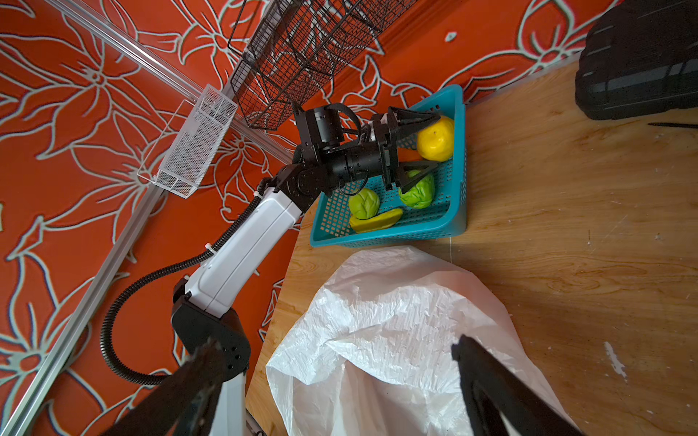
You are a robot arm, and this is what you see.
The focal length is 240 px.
- how far in front of the tool tip is the yellow fruit seen at (381,221), along the approach
(in centimetres) Just the number.
= 40.0
- Work out how far left or right the yellow fruit seen at (381,221) is from the claw. (in centimetres) Just the number. Count left as positive.
= -9.4
- If the hand keeps moving straight where it points, how far until the fingertips are level with the teal basket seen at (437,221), in centimetres? Just the number.
= 22.9
- Align with the teal basket: left or right?
= right
